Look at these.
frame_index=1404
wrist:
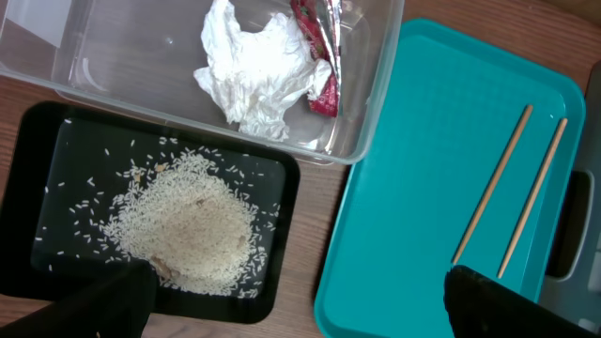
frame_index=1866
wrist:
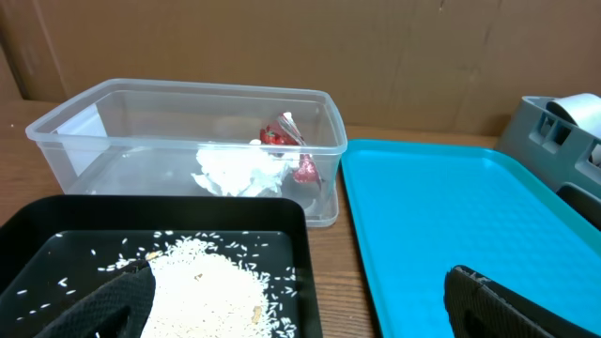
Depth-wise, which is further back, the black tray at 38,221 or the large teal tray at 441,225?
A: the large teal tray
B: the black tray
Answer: A
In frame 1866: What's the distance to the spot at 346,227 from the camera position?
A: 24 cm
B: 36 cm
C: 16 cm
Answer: B
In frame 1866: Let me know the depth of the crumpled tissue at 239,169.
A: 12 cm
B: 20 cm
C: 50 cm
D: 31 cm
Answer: D
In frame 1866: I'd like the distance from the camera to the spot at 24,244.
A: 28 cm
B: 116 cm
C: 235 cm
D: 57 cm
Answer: A
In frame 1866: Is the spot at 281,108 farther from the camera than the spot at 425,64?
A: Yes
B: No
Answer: B
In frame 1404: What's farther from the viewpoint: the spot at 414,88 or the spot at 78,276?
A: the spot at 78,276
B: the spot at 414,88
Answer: B
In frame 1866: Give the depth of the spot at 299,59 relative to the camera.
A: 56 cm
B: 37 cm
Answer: A
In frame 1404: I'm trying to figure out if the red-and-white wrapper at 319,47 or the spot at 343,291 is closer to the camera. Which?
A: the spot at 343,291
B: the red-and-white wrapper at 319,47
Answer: B
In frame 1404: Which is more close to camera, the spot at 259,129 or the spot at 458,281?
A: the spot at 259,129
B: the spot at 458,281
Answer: B
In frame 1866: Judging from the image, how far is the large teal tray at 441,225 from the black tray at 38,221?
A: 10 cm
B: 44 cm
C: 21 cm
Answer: B
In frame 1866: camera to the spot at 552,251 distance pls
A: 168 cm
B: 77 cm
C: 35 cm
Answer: C
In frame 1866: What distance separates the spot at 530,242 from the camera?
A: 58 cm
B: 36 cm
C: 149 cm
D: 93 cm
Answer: B
